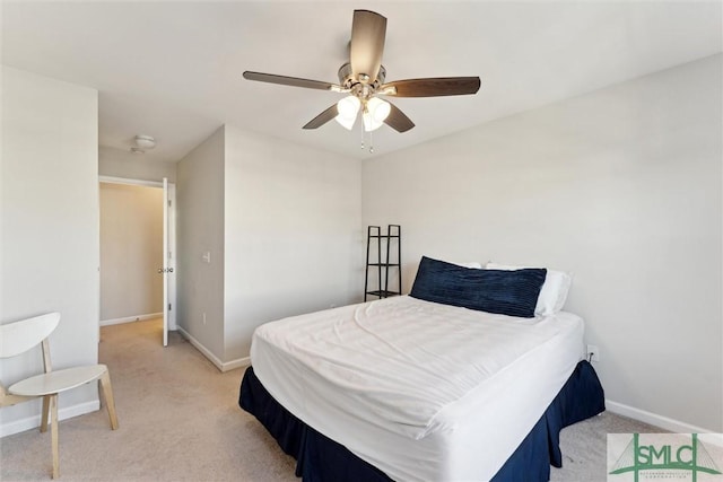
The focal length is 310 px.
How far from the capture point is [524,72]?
2182 millimetres

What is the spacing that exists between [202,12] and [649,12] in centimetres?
236

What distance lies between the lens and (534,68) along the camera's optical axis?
2.13 meters

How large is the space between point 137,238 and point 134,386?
3051 mm

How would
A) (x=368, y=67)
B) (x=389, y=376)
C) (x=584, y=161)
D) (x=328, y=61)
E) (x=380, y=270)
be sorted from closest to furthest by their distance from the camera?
(x=389, y=376) → (x=368, y=67) → (x=328, y=61) → (x=584, y=161) → (x=380, y=270)

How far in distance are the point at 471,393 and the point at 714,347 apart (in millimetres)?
1962

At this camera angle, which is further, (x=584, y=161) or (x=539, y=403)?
(x=584, y=161)

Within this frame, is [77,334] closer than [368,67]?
No

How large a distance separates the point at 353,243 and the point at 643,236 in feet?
9.96

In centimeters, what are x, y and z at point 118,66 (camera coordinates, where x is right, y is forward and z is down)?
(-165, 209, -118)

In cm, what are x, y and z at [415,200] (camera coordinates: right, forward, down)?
(66, 378, -50)

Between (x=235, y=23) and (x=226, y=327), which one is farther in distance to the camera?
(x=226, y=327)

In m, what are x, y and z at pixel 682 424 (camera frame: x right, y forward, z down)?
(2.15, 2.07, 1.23)

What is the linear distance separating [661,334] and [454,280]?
1445 mm

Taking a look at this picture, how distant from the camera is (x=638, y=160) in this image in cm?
225

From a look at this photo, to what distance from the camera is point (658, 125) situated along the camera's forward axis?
2186mm

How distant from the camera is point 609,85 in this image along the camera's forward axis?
2.36 m

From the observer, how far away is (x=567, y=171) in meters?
2.59

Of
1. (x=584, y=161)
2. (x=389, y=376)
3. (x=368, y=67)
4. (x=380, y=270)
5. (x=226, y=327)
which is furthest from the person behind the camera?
(x=380, y=270)

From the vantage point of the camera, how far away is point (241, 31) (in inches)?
69.0

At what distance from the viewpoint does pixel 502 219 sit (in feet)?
9.80

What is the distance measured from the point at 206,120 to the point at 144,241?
312cm

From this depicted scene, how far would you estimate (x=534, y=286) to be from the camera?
2428 millimetres
